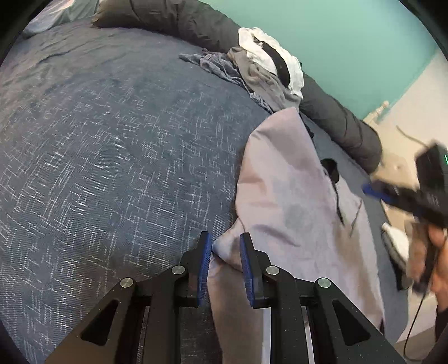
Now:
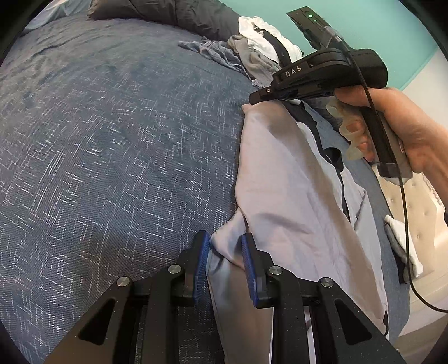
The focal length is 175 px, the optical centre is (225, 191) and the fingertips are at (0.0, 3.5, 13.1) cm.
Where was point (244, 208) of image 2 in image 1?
[243, 219]
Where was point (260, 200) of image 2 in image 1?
[259, 211]
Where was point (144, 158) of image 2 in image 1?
[147, 173]
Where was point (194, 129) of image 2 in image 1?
[194, 145]
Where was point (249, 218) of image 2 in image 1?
[248, 227]
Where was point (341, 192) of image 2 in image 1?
[335, 203]
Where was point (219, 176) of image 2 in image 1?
[217, 190]
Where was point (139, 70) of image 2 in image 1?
[142, 84]
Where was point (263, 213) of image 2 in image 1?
[261, 223]
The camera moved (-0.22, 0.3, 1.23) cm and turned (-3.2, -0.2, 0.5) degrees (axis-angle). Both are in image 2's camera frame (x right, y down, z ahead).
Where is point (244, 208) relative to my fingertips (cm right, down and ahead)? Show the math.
Same point in image 1: (243, 219)
Lens distortion: small
Corrected for the turn = (243, 219) rotated by (3.2, 0.2, -0.5) degrees = (244, 209)
Disparity in y = 209 − 208 = 1 px, too small to triangulate
Depth ≈ 13.5 cm
Right of the camera = (x − centre x) × depth ÷ focal length = (244 − 225) × 13.5 ÷ 175 = 1.5 cm
Down from the camera = (y − centre y) × depth ÷ focal length = (208 − 191) × 13.5 ÷ 175 = 1.3 cm
From the fingertips = (right, down, depth) − fingertips = (1.5, 1.3, 13.5) − (0.0, 3.5, 13.1) = (1.5, -2.2, 0.4) cm
Would closing now pinch that exact spot? no
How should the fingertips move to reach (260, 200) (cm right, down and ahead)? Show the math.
Same point in image 1: (259, 211)
Lens distortion: small
Corrected for the turn = (259, 211) rotated by (3.2, 0.2, -0.5) degrees = (260, 201)
Disparity in y = 201 − 200 = 1 px, too small to triangulate
Depth ≈ 14.5 cm
Right of the camera = (x − centre x) × depth ÷ focal length = (260 − 225) × 14.5 ÷ 175 = 2.9 cm
Down from the camera = (y − centre y) × depth ÷ focal length = (200 − 191) × 14.5 ÷ 175 = 0.7 cm
From the fingertips = (right, down, depth) − fingertips = (2.9, 0.7, 14.5) − (0.0, 3.5, 13.1) = (2.9, -2.8, 1.4) cm
Would closing now pinch that exact spot? no
